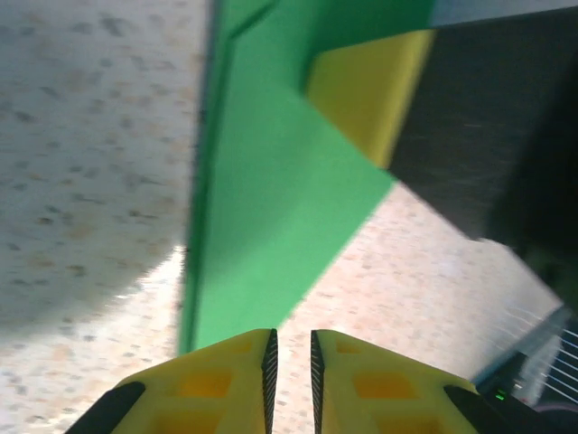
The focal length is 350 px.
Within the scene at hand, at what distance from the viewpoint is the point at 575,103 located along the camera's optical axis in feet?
0.264

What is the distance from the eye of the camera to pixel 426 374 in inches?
2.55

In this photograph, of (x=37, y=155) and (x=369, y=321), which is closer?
(x=37, y=155)

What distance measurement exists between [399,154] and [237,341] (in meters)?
0.062

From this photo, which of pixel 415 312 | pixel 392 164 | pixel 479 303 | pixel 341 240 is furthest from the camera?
pixel 479 303

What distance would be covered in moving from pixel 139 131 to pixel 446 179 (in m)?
0.080

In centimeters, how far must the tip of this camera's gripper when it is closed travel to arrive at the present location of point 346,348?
2.1

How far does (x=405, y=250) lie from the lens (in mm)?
190

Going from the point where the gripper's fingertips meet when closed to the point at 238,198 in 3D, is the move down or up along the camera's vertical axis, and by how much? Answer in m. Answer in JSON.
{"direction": "up", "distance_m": 0.040}

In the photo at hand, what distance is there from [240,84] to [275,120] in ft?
0.055

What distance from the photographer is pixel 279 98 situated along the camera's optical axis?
11.0 cm

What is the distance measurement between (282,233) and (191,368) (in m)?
0.069

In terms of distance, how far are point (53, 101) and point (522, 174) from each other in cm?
11.1

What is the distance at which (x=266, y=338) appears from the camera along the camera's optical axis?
81mm

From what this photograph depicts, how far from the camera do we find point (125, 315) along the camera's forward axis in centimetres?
10.4

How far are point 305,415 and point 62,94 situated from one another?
178 mm

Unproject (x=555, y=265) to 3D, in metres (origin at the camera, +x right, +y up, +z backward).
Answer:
(0.069, -0.013, -0.090)

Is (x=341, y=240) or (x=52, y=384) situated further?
(x=341, y=240)

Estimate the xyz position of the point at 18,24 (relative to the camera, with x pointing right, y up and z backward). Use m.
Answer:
(-0.054, 0.038, -0.070)

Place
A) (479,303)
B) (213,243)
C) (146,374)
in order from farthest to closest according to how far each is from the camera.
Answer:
1. (479,303)
2. (213,243)
3. (146,374)

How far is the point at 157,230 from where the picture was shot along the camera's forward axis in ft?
0.333

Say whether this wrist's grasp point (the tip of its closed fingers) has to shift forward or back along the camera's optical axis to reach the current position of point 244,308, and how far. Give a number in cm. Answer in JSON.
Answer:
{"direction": "forward", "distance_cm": 3.9}

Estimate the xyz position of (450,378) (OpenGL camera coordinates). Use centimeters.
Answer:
(2.9, -2.9, -6.3)

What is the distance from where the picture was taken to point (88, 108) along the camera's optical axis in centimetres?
8.2

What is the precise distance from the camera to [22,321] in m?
0.088

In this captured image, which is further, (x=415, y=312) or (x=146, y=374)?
(x=415, y=312)

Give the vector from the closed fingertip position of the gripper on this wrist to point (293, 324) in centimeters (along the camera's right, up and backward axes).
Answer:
(0.1, -1.2, -6.0)
